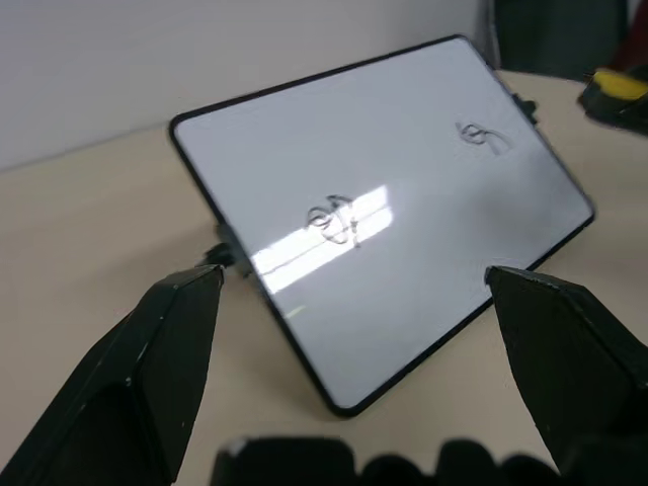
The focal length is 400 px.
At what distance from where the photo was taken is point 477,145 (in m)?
0.303

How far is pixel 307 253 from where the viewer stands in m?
0.232

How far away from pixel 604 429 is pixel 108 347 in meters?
0.080

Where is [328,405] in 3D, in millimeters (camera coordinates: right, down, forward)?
(2, 85, 211)

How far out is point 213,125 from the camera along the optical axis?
237 mm

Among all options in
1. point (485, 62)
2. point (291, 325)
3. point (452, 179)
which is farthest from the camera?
point (485, 62)

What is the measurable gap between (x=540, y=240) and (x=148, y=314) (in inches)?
11.40

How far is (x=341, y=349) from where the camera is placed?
21.8 cm

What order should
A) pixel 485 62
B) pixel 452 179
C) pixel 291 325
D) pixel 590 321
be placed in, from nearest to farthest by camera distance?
pixel 590 321 < pixel 291 325 < pixel 452 179 < pixel 485 62

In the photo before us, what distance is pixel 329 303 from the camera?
22.6 centimetres

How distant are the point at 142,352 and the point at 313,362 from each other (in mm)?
159

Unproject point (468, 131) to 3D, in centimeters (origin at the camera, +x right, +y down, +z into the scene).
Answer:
(11.0, -8.7, 30.6)

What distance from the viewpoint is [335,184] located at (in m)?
0.253

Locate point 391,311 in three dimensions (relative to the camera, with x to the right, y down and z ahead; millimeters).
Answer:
(39, 39, 235)

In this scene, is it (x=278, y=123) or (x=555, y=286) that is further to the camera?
(x=278, y=123)

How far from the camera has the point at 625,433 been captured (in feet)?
0.197

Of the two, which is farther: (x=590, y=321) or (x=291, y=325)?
(x=291, y=325)

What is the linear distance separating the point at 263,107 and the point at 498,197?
7.00 inches

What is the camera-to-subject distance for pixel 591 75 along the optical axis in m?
0.225

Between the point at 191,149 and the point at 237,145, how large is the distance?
26 mm

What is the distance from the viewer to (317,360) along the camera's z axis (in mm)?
213

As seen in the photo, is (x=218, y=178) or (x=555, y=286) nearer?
(x=555, y=286)

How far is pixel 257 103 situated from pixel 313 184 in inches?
2.51
